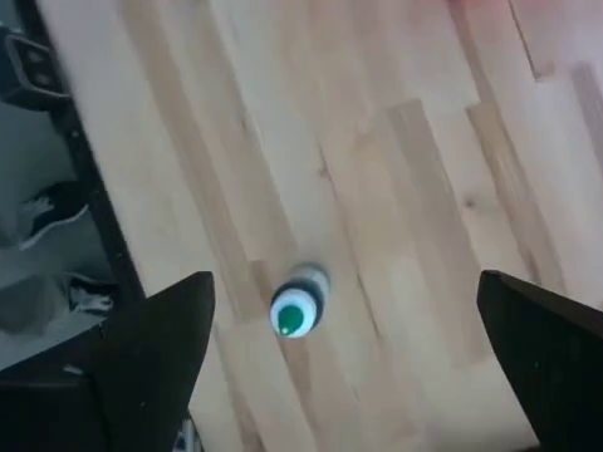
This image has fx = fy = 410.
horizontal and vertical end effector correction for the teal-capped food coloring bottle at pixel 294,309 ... 2.4 cm left, then 7.6 cm down
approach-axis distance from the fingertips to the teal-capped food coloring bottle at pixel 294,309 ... 11.4 cm
